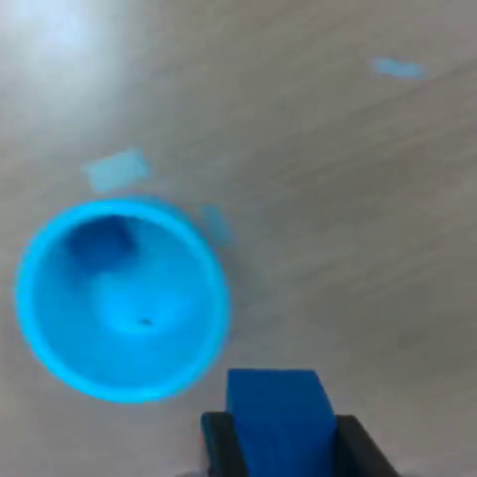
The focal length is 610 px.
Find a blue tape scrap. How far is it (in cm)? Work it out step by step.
Pixel: (390, 67)
Endpoints: (370, 63), (425, 74)
Apparent size = sqrt((425 - 370)^2 + (74 - 63)^2) = 56 px
Real size ≈ 2.9 cm
Depth = focal length * real size / apparent size = 610 * 2.9 / 56 = 31.6 cm
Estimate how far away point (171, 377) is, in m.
0.296
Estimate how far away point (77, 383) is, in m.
0.297
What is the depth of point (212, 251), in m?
0.353
